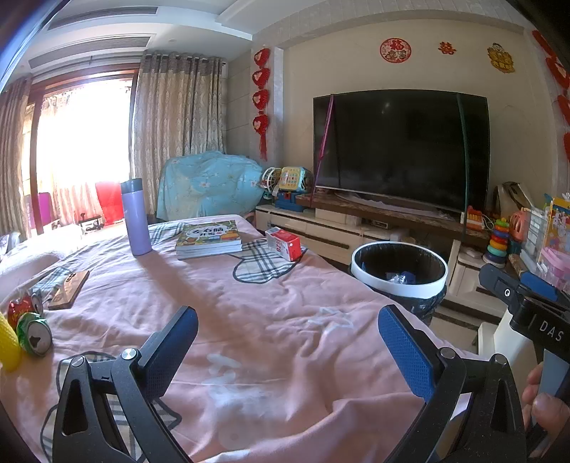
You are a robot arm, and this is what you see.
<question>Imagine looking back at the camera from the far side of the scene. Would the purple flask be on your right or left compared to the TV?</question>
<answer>right</answer>
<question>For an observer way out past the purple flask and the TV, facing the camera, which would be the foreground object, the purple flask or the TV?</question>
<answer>the TV</answer>
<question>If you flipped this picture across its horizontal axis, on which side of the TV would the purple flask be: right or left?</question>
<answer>left</answer>
